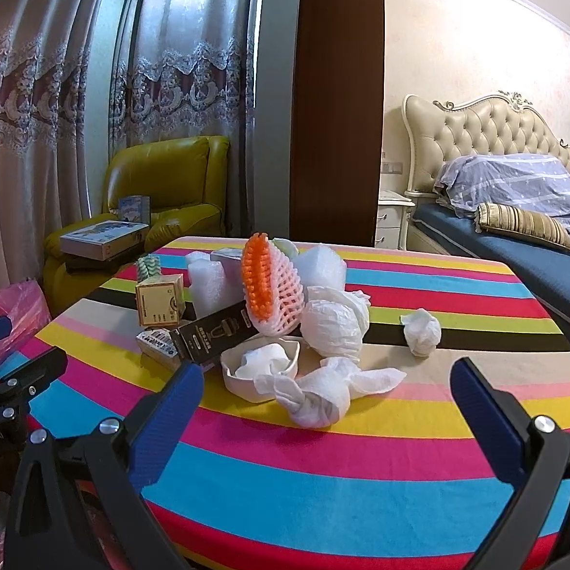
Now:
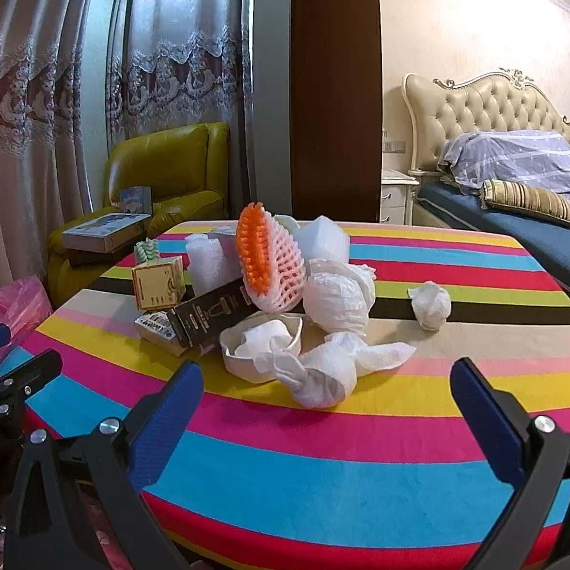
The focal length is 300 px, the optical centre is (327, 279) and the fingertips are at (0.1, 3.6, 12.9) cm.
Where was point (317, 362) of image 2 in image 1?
[313, 386]
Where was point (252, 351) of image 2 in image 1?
[252, 372]
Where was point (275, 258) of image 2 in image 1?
[276, 286]
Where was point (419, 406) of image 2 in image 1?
[408, 428]
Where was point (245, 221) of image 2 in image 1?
[249, 251]
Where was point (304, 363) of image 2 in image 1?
[302, 386]
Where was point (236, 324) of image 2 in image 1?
[237, 345]
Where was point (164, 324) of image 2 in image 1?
[166, 341]
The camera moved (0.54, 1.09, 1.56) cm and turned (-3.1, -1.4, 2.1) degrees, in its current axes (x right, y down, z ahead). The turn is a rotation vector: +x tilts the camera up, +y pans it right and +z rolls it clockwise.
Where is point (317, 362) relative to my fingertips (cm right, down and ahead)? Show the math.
Same point in image 1: (313, 386)
Lens distortion: small
Without the rotation = (313, 386) rotated by (3.1, 1.4, -2.1) degrees = (324, 368)
Disparity in x = 324 - 317 = 7 px, too small to triangulate
Depth ≈ 21.5 cm
Right of the camera ≈ -0.8 cm
Down from the camera ≈ 6.2 cm
Offset = (right, down, depth) - fingertips = (-0.8, 6.2, 21.5) - (0.1, 3.6, 12.9) = (-0.9, 2.6, 8.6) cm
If I closed now, would that point be between the fingertips? no
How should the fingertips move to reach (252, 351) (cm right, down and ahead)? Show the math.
Same point in image 1: (252, 372)
Lens distortion: too large to triangulate
Depth ≈ 24.4 cm
Right of the camera ≈ -6.4 cm
Down from the camera ≈ 6.1 cm
Offset = (right, down, depth) - fingertips = (-6.4, 6.1, 24.4) - (0.1, 3.6, 12.9) = (-6.5, 2.5, 11.5) cm
If I closed now, would that point be between the fingertips? no
